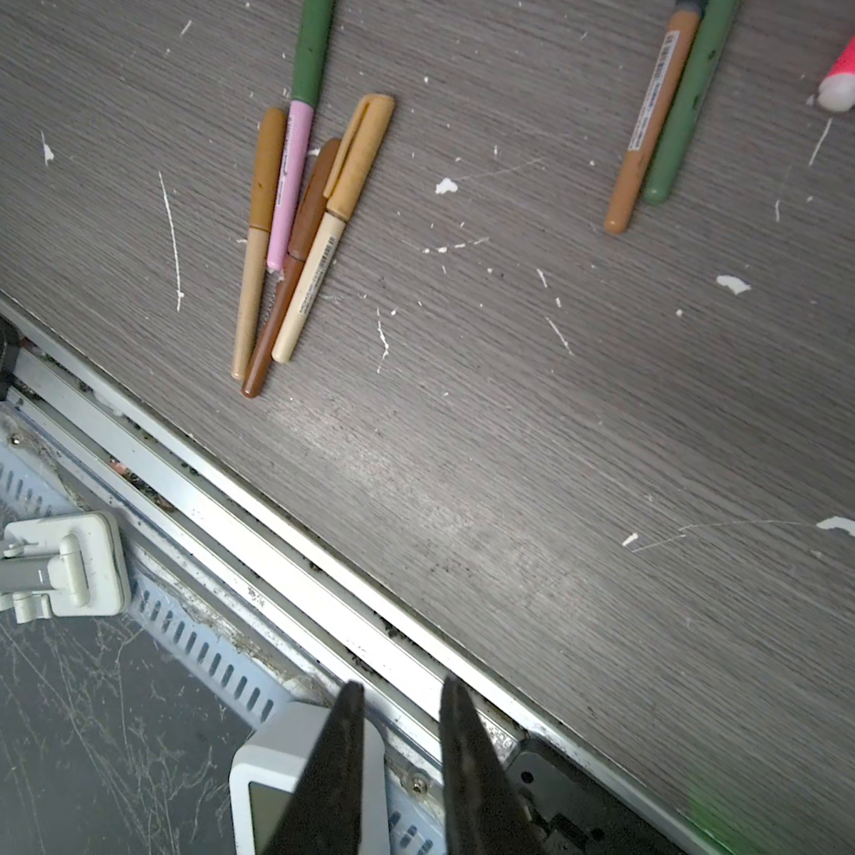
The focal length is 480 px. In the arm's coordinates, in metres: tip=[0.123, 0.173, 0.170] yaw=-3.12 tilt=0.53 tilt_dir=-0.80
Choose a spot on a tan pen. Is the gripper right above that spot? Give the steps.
Tan pen: pixel (272, 126)
Going straight down, the gripper lands at: (518, 508)
Error right in the picture ≈ -0.130 m
Error up in the picture ≈ 0.188 m
Picture right, in the arm's axes = (cos(yaw), sin(yaw)) = (cos(-3.12), sin(-3.12)) = (-1.000, -0.022)
Picture up, in the arm's axes = (-sin(yaw), cos(yaw)) = (0.022, -1.000)
Move = error right × picture right + error up × picture up = -0.130 × (-1.000, -0.022) + 0.188 × (0.022, -1.000) = (0.134, -0.185) m
Goal = tip + move = (0.123, 0.173) + (0.134, -0.185) = (0.257, -0.012) m
Distance to move = √(0.134² + (-0.185)²) = 0.228 m
Lined up (within 0.02 m)? 0.228 ≥ 0.02, so no
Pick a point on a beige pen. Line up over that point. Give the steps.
Beige pen: pixel (372, 117)
Going straight down, the gripper lands at: (518, 508)
Error right in the picture ≈ -0.072 m
Error up in the picture ≈ 0.183 m
Picture right, in the arm's axes = (cos(yaw), sin(yaw)) = (cos(-3.12), sin(-3.12)) = (-1.000, -0.022)
Picture up, in the arm's axes = (-sin(yaw), cos(yaw)) = (0.022, -1.000)
Move = error right × picture right + error up × picture up = -0.072 × (-1.000, -0.022) + 0.183 × (0.022, -1.000) = (0.076, -0.181) m
Goal = tip + move = (0.123, 0.173) + (0.076, -0.181) = (0.199, -0.008) m
Distance to move = √(0.076² + (-0.181)²) = 0.196 m
Lined up to begin with (within 0.02 m)? 0.196 ≥ 0.02, so no
